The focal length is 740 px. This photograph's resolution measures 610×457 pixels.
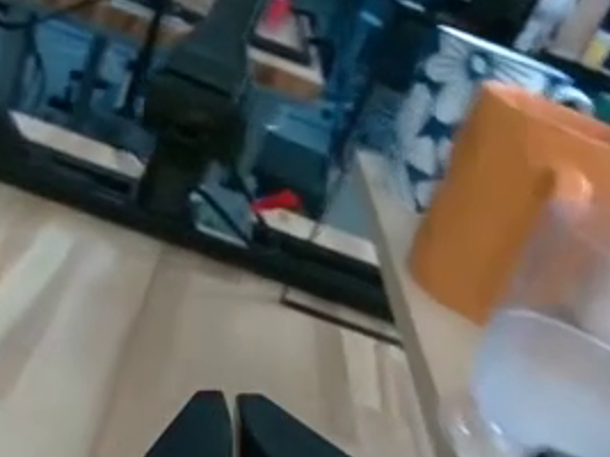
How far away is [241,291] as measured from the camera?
63.2 cm

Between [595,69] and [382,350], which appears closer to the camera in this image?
[382,350]

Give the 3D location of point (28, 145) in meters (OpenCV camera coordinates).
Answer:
(-0.246, -0.075, 0.638)

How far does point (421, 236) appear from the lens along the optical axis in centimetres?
38.8

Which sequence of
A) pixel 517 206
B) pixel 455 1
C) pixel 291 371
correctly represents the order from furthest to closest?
1. pixel 455 1
2. pixel 291 371
3. pixel 517 206

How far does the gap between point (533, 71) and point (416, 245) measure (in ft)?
0.438

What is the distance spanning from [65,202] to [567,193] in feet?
1.471

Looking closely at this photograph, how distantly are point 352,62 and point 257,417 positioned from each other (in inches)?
153.61

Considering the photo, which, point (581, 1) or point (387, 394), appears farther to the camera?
point (581, 1)

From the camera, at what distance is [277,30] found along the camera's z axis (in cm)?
191.0

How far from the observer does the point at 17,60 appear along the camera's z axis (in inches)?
65.53

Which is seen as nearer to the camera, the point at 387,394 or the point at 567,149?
the point at 567,149

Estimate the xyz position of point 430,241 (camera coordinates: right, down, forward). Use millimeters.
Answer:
(60, 7, 381)

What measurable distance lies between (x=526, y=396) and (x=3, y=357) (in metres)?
0.302

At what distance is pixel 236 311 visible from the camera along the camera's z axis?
59.5 cm

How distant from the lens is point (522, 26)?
3912 mm

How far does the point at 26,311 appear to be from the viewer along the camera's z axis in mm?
475

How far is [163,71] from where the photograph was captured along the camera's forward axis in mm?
616

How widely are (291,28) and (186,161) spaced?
1409 mm

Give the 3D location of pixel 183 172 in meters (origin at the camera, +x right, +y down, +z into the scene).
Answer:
(-0.108, -0.049, 0.652)

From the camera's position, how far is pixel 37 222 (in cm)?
59.3

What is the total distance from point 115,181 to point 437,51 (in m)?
0.341

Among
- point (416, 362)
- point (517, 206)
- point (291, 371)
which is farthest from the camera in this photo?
point (291, 371)
